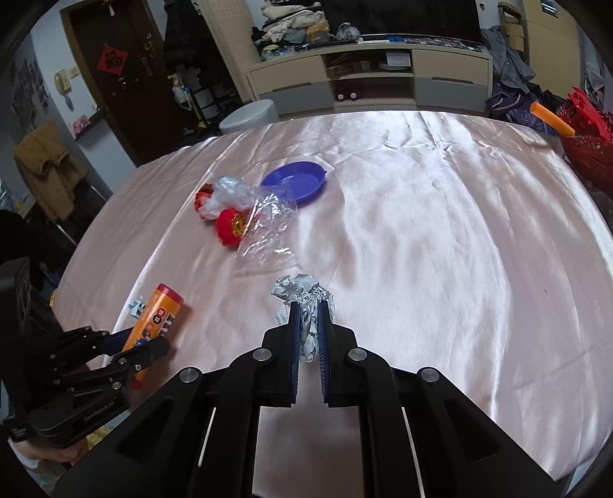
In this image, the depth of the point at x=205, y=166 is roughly 37.9 centimeters.
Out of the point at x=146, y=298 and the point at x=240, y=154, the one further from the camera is the point at x=240, y=154.
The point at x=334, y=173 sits 26.7 centimeters from the camera.
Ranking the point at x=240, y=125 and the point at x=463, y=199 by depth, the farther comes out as the point at x=240, y=125.
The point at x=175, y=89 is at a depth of 150.1 centimeters.
